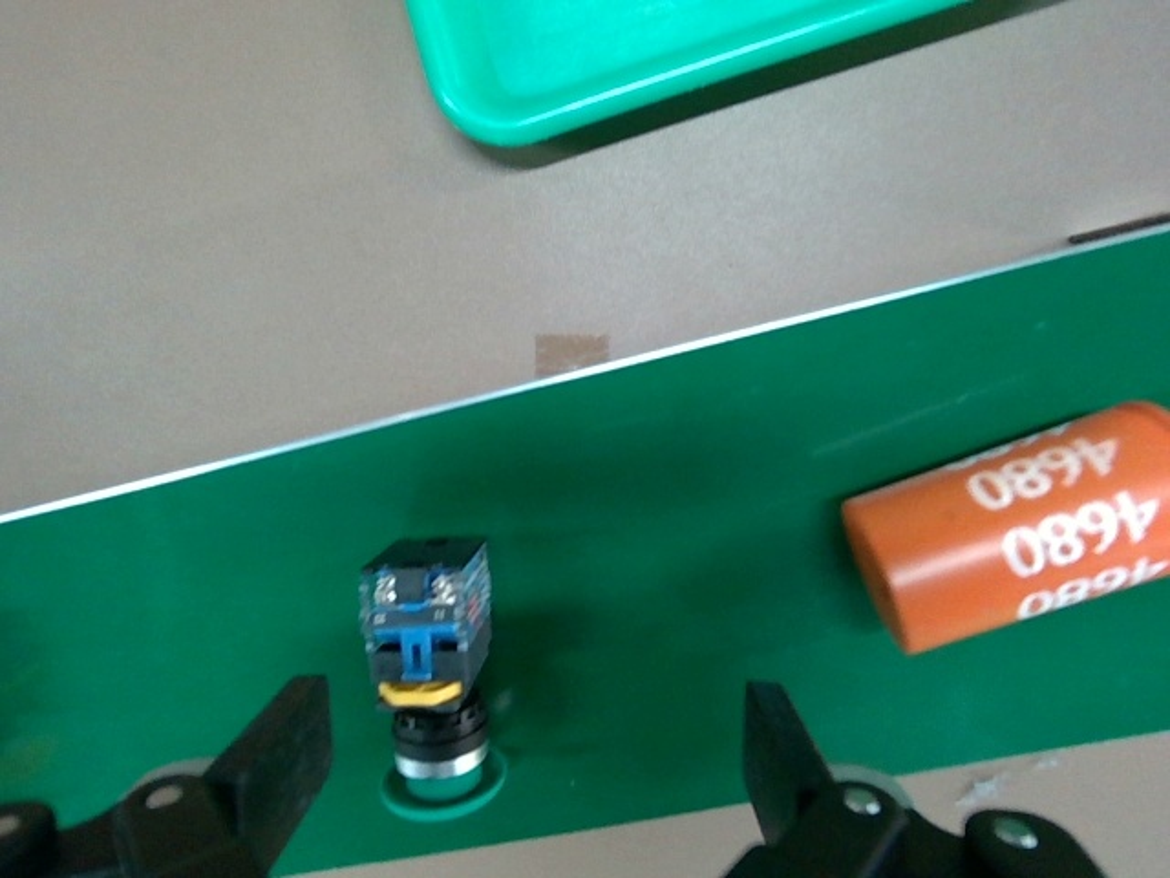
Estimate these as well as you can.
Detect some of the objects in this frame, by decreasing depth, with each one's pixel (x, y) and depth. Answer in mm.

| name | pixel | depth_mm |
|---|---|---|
| green plastic tray | [505, 72] | 264 |
| green board | [666, 535] | 217 |
| orange cylindrical battery | [1074, 513] | 179 |

